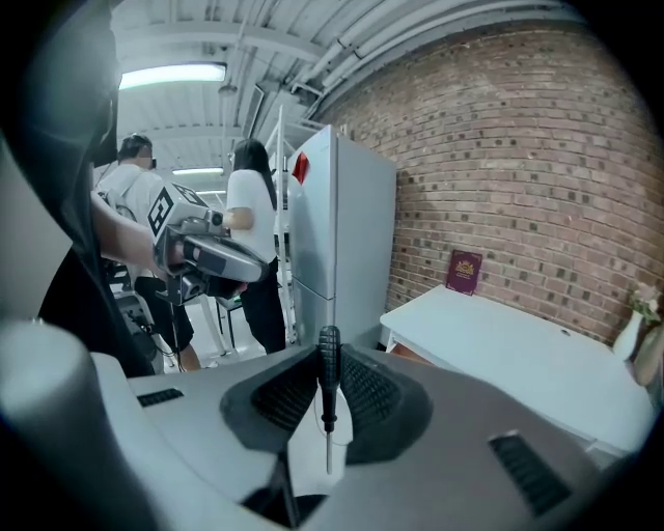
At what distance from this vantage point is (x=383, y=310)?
1.147 m

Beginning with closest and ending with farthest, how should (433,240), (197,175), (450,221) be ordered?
(450,221), (433,240), (197,175)

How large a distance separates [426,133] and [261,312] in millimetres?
1498

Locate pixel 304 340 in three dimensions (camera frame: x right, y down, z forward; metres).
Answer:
(-0.214, 0.598, 1.181)

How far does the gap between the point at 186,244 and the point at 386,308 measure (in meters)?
1.277

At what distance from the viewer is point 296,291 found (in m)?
1.130

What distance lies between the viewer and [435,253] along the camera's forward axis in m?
0.847

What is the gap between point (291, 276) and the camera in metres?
1.193

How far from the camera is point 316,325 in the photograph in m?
0.949

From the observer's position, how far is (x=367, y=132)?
3.497ft

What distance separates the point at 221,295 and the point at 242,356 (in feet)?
4.249

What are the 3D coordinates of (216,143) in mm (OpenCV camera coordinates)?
(-2447, -2616, 2383)

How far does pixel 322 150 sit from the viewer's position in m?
0.632

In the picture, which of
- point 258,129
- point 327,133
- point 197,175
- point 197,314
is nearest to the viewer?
point 327,133

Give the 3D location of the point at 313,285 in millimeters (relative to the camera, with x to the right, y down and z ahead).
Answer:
(-100, 113, 896)

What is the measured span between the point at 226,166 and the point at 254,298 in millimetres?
4237

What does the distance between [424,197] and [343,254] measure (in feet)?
2.070

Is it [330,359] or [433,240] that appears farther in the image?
[433,240]

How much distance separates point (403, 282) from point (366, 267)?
35.4cm

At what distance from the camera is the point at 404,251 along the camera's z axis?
1019 millimetres

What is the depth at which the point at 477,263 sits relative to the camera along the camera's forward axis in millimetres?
622

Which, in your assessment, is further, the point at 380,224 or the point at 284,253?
the point at 284,253

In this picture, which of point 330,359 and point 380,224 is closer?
point 330,359
